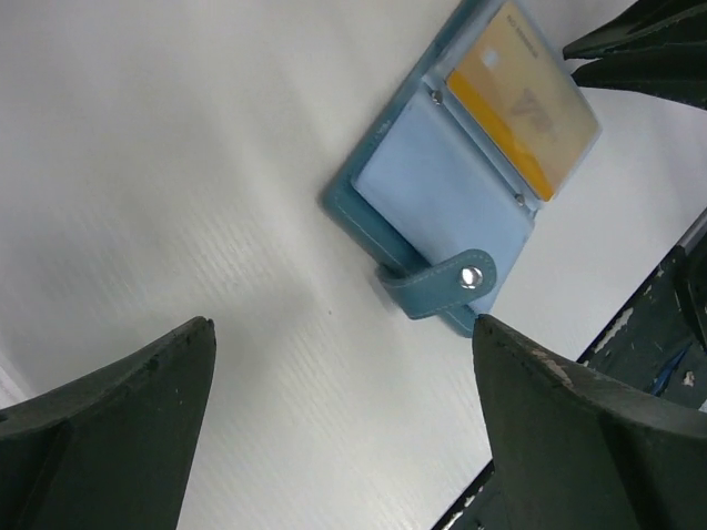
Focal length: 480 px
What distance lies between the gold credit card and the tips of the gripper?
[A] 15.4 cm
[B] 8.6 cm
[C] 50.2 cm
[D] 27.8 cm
[A]
